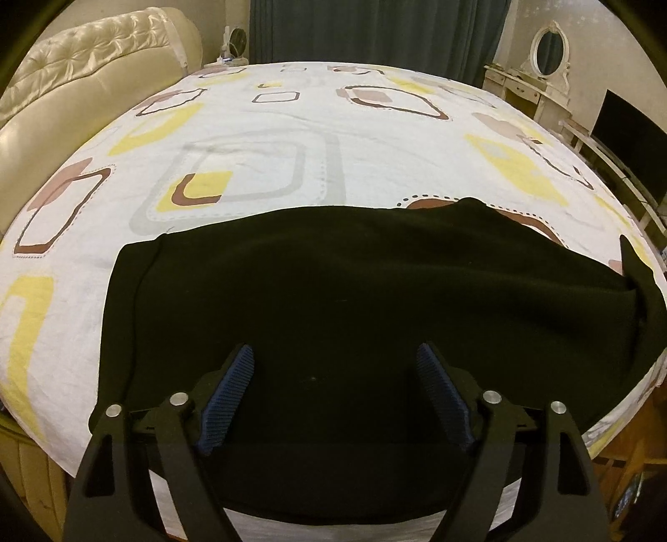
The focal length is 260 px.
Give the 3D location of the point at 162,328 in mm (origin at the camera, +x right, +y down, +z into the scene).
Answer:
(-103, 30, 124)

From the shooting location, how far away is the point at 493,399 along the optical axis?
6.5 centimetres

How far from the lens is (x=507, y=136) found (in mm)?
474

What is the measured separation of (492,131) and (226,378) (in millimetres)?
719

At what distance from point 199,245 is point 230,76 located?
3.581 ft

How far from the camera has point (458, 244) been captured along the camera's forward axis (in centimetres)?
17.7

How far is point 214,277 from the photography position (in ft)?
0.474

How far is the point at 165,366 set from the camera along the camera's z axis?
0.367ft

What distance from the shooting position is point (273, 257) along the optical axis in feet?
0.501

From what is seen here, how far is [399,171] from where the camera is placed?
0.278 metres

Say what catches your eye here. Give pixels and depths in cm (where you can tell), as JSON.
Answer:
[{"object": "oval mirror", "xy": [545, 49]}, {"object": "cream tufted headboard", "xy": [84, 84]}, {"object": "bed sheet", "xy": [292, 146], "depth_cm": 30.4}, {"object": "dark curtain", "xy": [374, 28]}, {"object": "dark screen", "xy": [626, 125]}]

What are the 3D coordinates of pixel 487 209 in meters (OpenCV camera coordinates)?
(0.145, -0.065, 0.207)

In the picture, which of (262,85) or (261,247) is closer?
(261,247)

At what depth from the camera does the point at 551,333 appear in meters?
0.136

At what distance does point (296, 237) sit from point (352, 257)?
0.039 metres

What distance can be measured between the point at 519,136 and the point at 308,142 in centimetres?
64.2

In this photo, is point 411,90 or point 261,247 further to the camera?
point 411,90

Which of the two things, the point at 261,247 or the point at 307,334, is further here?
the point at 261,247
